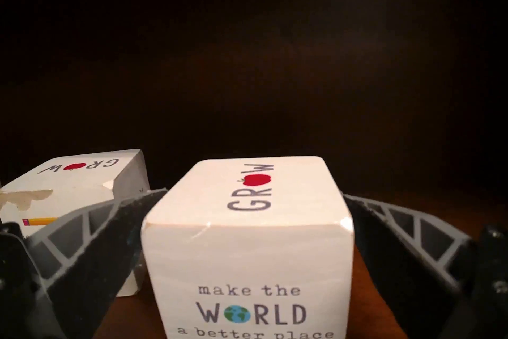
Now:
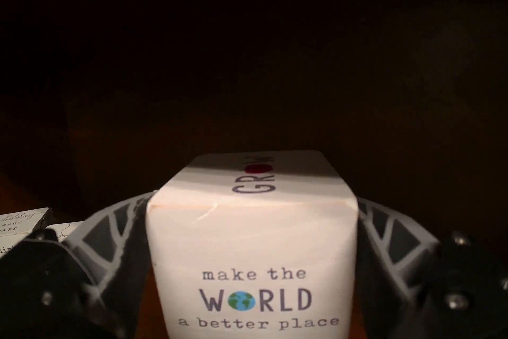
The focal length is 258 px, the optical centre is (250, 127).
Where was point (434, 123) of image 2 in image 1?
[265, 62]
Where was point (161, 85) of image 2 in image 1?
[47, 37]
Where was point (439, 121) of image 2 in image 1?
[269, 60]
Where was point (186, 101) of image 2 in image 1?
[67, 51]
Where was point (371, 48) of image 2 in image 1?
[216, 1]
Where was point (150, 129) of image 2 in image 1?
[36, 81]
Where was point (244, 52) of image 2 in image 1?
[117, 4]
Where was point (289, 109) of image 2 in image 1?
[153, 53]
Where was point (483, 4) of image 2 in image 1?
out of view
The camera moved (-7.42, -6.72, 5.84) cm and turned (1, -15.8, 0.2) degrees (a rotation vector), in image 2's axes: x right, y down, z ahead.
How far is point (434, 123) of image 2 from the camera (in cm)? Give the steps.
Match in image 1: (265, 62)
Lens distortion: too large to triangulate
Depth by eye ≈ 22.7 cm
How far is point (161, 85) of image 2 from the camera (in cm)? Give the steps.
Match in image 1: (47, 37)
Lens distortion: too large to triangulate
Depth by eye ≈ 35.9 cm
